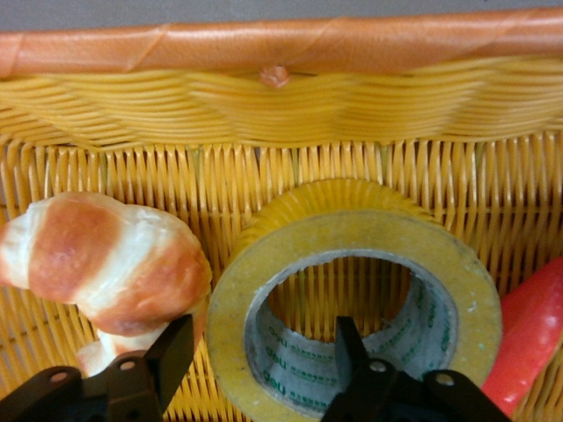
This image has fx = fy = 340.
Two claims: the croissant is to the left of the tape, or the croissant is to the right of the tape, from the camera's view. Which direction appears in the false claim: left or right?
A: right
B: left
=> A
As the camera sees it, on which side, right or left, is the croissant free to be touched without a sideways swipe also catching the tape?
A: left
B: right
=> A
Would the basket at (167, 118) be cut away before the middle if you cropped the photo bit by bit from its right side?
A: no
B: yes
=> A
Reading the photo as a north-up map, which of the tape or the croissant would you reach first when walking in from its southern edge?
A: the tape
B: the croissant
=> A
